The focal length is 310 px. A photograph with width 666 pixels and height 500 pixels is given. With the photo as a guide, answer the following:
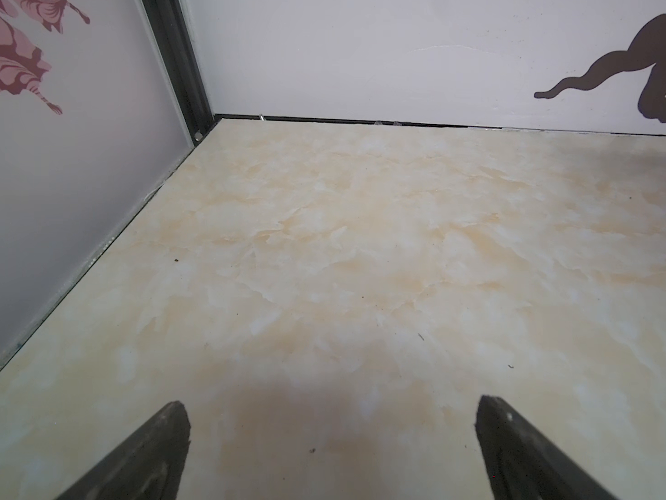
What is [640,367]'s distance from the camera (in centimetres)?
18.2

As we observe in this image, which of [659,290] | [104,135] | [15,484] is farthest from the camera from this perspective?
[104,135]

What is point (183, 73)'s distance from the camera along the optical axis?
0.389 m

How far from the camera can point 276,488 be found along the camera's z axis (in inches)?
5.77

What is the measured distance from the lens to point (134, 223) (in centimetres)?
27.2

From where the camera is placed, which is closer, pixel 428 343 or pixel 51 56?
pixel 428 343

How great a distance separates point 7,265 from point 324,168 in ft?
0.934

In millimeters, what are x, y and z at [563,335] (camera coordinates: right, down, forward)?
(146, 51, 196)

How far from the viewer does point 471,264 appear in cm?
23.5

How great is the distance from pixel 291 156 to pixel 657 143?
1.354 feet

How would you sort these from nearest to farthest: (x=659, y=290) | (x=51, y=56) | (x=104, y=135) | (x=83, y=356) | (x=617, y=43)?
1. (x=83, y=356)
2. (x=659, y=290)
3. (x=51, y=56)
4. (x=104, y=135)
5. (x=617, y=43)

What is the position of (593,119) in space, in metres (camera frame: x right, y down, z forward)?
(0.329, -0.154, 0.389)

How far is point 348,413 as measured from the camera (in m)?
0.168

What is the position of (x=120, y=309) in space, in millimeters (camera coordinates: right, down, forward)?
(-151, 39, 214)

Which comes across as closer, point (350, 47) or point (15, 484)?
point (15, 484)

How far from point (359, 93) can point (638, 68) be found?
32.1cm

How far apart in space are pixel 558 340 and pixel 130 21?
0.481 meters

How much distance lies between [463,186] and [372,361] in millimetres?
197

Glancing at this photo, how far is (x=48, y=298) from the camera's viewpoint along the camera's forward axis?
275 mm

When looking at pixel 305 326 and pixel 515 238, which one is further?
pixel 515 238

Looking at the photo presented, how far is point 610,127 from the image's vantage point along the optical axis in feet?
1.284

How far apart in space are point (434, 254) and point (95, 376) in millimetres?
242

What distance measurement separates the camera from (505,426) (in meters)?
0.087
